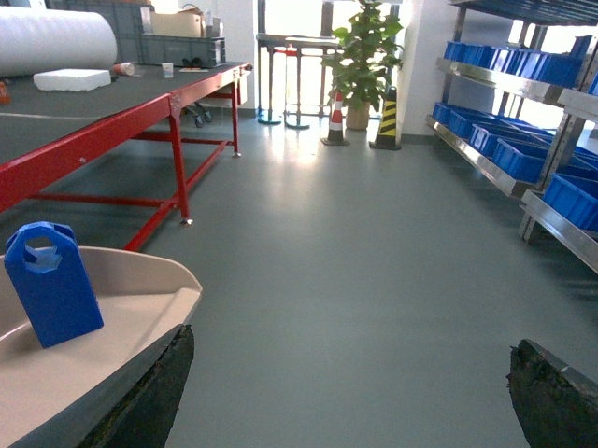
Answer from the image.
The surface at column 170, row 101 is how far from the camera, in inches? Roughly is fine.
Somewhere near 77 inches.

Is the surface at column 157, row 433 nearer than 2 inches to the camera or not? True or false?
False.

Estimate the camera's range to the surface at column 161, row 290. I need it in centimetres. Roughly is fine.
It's about 35 centimetres away.

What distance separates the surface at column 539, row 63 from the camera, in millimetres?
I'd say 2143 millimetres.

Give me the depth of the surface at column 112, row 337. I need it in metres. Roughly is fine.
About 0.30 metres.

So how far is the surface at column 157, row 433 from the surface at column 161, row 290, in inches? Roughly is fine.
It comes to 11 inches.

